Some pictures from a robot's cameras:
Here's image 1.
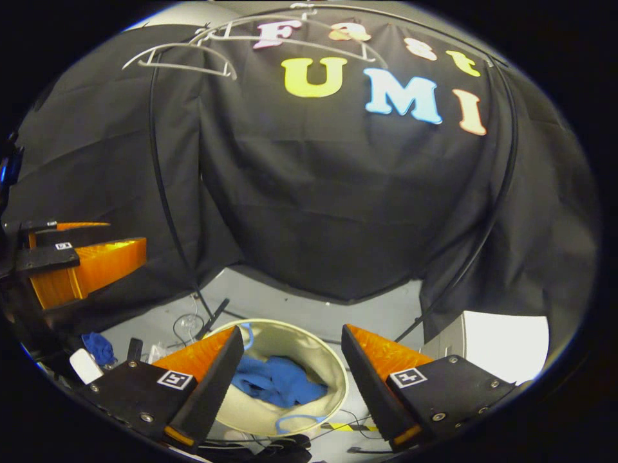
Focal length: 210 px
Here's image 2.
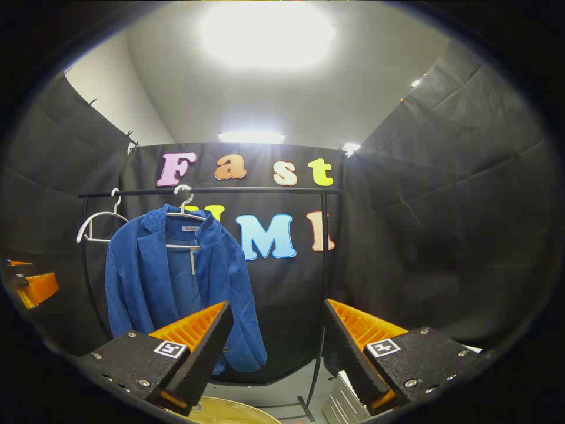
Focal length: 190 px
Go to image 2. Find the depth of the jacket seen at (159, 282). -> Depth: 33.7 cm.
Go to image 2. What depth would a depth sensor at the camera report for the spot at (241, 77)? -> About 160.7 cm.
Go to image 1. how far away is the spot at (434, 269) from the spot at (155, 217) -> Roughly 158.9 cm.
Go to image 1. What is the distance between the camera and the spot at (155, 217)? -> Somewhere near 74.2 cm.
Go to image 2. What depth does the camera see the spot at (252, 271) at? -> Depth: 97.0 cm.
